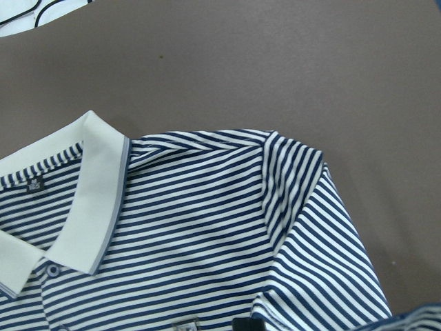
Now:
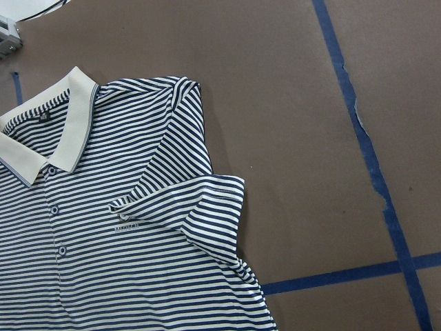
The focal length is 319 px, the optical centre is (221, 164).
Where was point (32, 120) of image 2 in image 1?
[14, 190]
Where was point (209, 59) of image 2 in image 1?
[307, 107]
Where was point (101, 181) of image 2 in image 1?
[145, 285]
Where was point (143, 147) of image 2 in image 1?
[214, 233]
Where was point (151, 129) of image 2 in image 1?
[226, 206]
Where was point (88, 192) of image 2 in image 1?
[122, 303]
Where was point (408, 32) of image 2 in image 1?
out of view
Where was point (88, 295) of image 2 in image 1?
out of view
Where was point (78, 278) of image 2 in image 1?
out of view
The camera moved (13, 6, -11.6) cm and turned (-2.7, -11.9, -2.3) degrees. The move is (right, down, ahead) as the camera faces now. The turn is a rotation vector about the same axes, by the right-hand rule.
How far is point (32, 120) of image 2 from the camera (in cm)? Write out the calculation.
In image 1: (14, 190)
Lens distortion: small
Without the rotation = (14, 190) rotated by (2.7, 11.9, 2.3) degrees = (98, 167)
Disparity in x = 98 − 32 = 66 px
Pixels from centre = 98 − 221 = -123 px
Depth = (focal length × move right − pixels from centre × move ahead) / disparity = (319 × 13 − (-123) × (-11.6)) / 66 = (4147 − 1426.8) / 66 = 2720.2 / 66 = 41.2 cm
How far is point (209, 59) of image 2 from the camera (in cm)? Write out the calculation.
In image 1: (307, 107)
Lens distortion: small
Without the rotation = (307, 107) rotated by (2.7, 11.9, 2.3) degrees = (388, 91)
Disparity in x = 388 − 209 = 179 px
Pixels from centre = 388 − 221 = 167 px
Depth = (focal length × move right − pixels from centre × move ahead) / disparity = (319 × 13 − 167 × (-11.6)) / 179 = (4147 − (-1937.2)) / 179 = 6084.2 / 179 = 34.0 cm
